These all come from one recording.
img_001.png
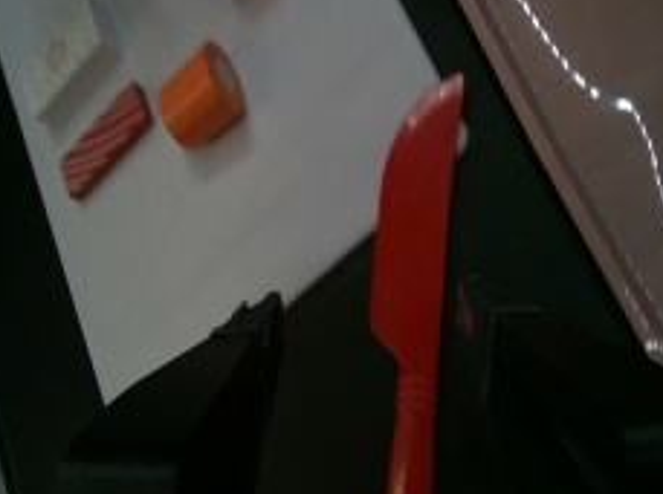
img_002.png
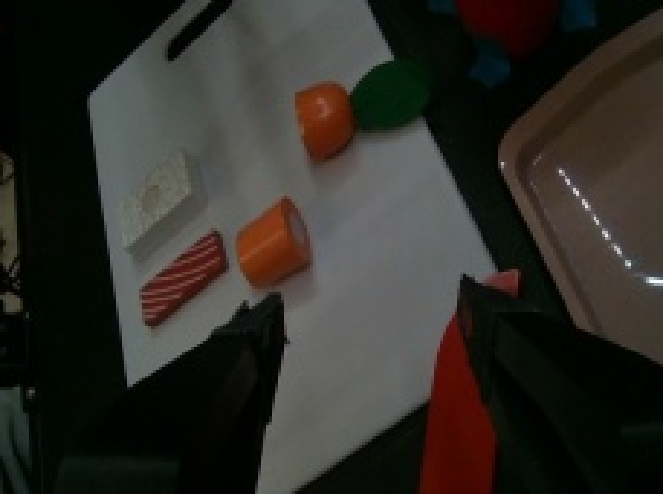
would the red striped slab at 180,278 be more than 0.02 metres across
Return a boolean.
True
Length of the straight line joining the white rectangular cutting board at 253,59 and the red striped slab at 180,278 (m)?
It's about 0.16 metres.
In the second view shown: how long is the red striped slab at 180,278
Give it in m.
Roughly 0.08 metres at its longest.
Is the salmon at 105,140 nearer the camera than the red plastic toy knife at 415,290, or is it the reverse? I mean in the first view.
It looks like the red plastic toy knife is nearer.
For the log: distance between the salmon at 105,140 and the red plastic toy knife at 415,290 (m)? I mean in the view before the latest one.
Approximately 0.23 metres.
